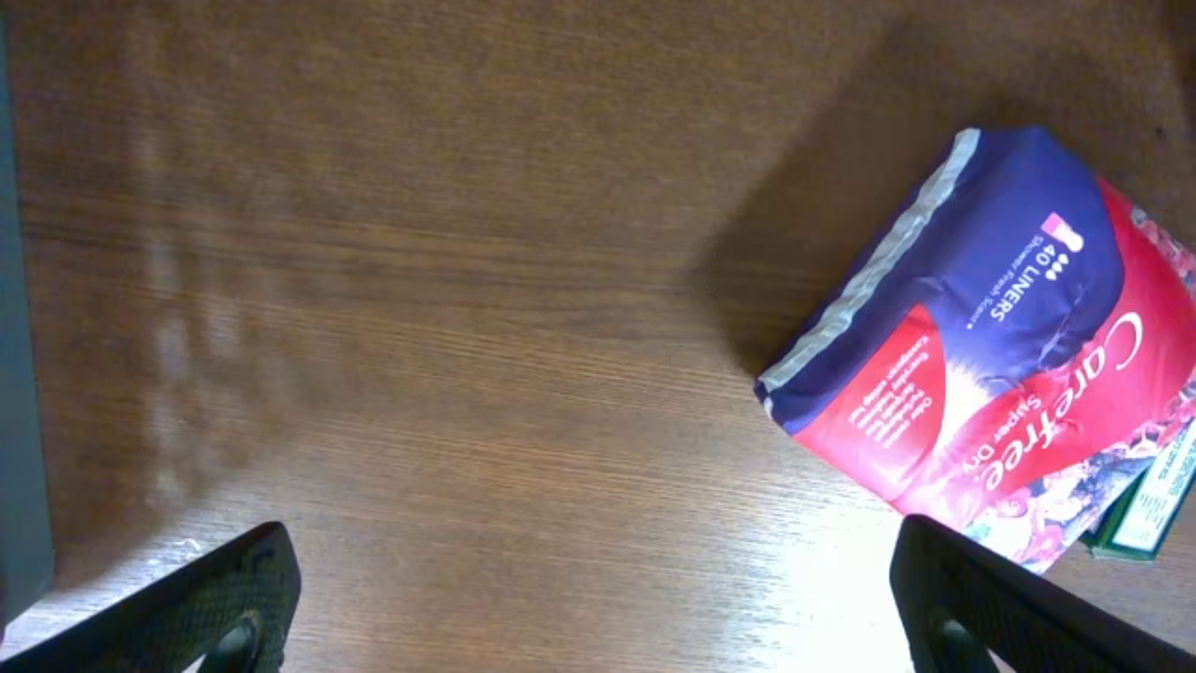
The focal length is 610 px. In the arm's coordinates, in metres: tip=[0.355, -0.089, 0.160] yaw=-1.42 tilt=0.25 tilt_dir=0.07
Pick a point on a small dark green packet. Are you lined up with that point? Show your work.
Small dark green packet: at (1127, 535)
Going straight down, the gripper lands at: (589, 335)
Gap right in the picture ≈ 0.219 m
Gap up in the picture ≈ -0.073 m
Picture right, in the arm's axes = (cos(yaw), sin(yaw)) = (cos(-1.42), sin(-1.42)) = (0.150, -0.989)
Picture up, in the arm's axes = (-sin(yaw), cos(yaw)) = (0.989, 0.150)
Move = gap right * picture right + gap up * picture up = 0.219 * (0.150, -0.989) + (-0.073) * (0.989, 0.150) = (-0.039, -0.228) m
New position = tip + move = (0.355, -0.089) + (-0.039, -0.228) = (0.316, -0.317) m
Distance to move = sqrt((-0.039)^2 + (-0.228)^2) = 0.231 m
Lined up (within 0.02 m)? 0.231 >= 0.02, so no
